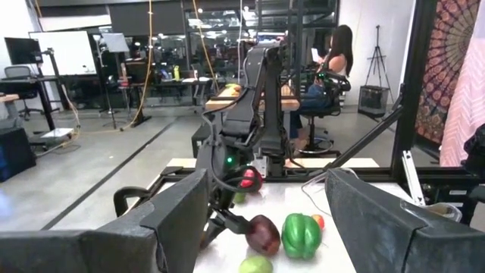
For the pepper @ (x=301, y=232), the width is 2.9 inches.
